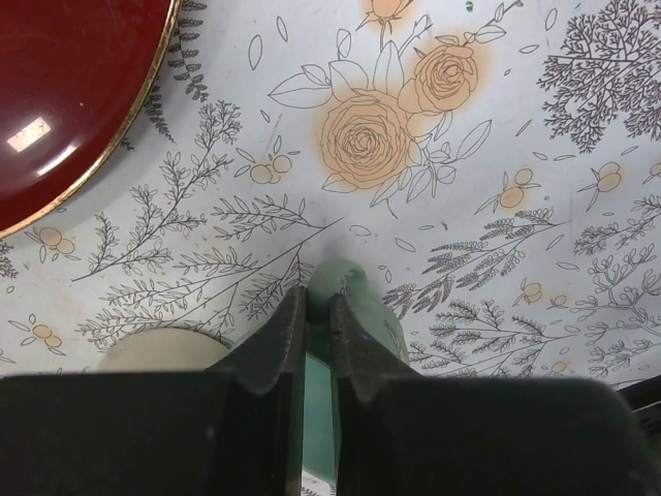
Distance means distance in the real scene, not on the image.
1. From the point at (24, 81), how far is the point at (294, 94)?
I'd say 10.3 cm.
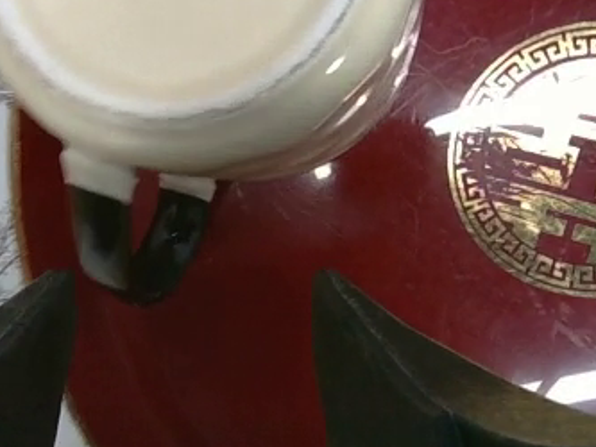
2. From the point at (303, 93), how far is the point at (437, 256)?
I'd say 9.5 cm.
